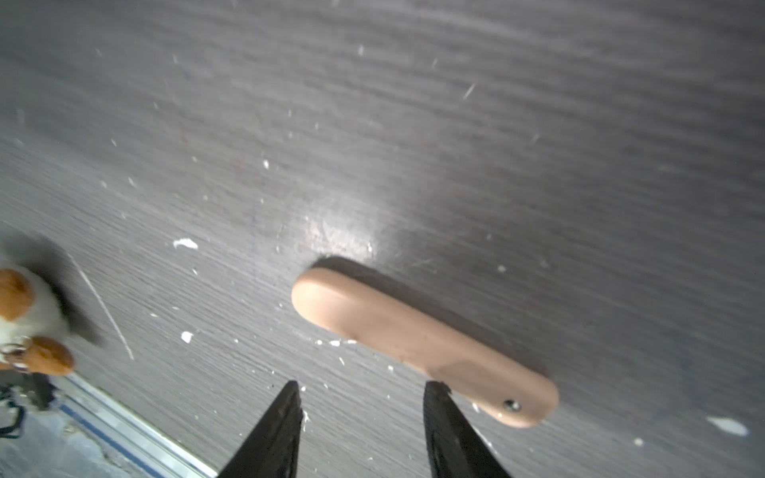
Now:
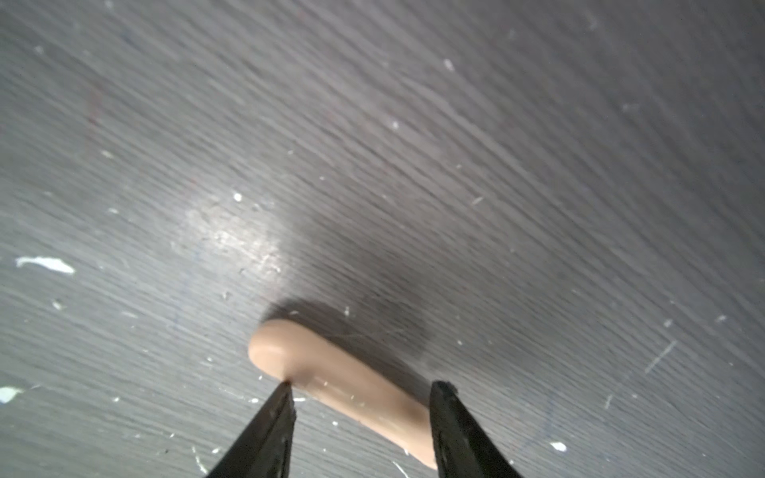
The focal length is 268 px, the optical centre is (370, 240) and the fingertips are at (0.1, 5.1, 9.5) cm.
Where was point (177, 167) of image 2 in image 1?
[228, 154]
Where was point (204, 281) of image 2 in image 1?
[262, 239]
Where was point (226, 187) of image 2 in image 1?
[258, 158]
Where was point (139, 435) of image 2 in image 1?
[254, 370]
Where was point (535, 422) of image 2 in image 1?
[662, 381]
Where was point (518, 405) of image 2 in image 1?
[620, 353]
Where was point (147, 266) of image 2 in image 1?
[230, 233]
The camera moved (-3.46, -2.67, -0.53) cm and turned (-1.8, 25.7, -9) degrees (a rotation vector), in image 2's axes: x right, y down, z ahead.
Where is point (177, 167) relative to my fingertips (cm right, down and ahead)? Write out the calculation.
Match in image 1: (228, 154)
Lens distortion: small
Without the rotation = (228, 154) rotated by (1.8, -25.7, 9) degrees = (31, 57)
Disparity in x = 31 − 177 = -146 px
Pixels from centre = 31 − 370 = -339 px
Depth = (focal length × move right − pixels from centre × move ahead) / disparity = (268 × (-3.46) − (-339) × (-0.53)) / (-146) = (-927.28 − 179.67) / (-146) = -1106.95 / (-146) = 7.6 cm
Right of the camera ≈ -5.5 cm
Down from the camera ≈ -1.9 cm
Offset = (right, down, depth) − fingertips = (-5.5, -1.9, 7.6) − (0.1, 5.1, 9.5) = (-5.6, -7.0, -1.9) cm
Would closing now pinch that exact spot? no
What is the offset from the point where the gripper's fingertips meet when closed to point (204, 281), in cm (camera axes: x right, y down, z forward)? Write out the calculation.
Match in image 1: (262, 239)
Lens distortion: small
Without the rotation = (262, 239) rotated by (1.8, -25.7, 9) degrees = (79, 193)
Disparity in x = 79 − 204 = -125 px
Pixels from centre = 79 − 370 = -291 px
Depth = (focal length × move right − pixels from centre × move ahead) / disparity = (268 × (-3.46) − (-291) × (-0.53)) / (-125) = (-927.28 − 154.23) / (-125) = -1081.51 / (-125) = 8.7 cm
Right of the camera = (x − centre x) × depth / focal length = (204 − 370) × 8.7 / 268 = -5.4 cm
Down from the camera = (y − centre y) × depth / focal length = (281 − 240) × 8.7 / 268 = 1.3 cm
Offset = (right, down, depth) − fingertips = (-5.4, 1.3, 8.7) − (0.1, 5.1, 9.5) = (-5.5, -3.8, -0.8) cm
Would closing now pinch that exact spot? no
